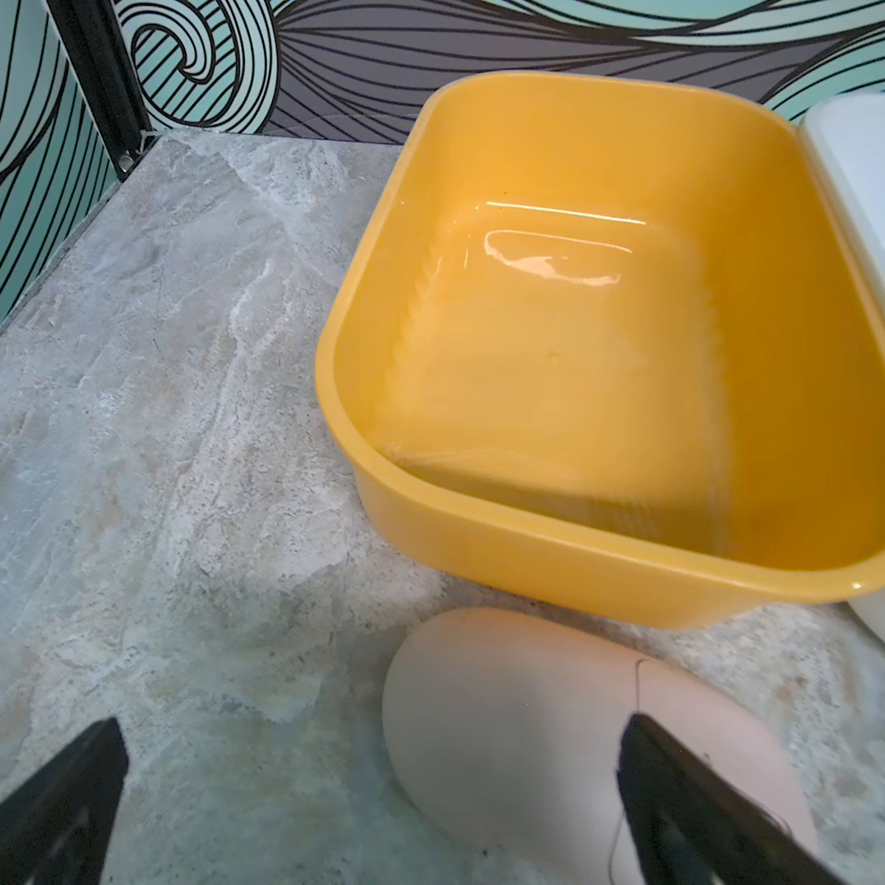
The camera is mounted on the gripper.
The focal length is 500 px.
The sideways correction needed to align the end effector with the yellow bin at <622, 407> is 107 millimetres right.
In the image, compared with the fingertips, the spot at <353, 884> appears lower.
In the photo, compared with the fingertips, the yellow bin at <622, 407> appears higher.
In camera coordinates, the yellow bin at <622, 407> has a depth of 210 millimetres.
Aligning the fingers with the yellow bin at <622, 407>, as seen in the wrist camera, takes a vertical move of 9 millimetres up.
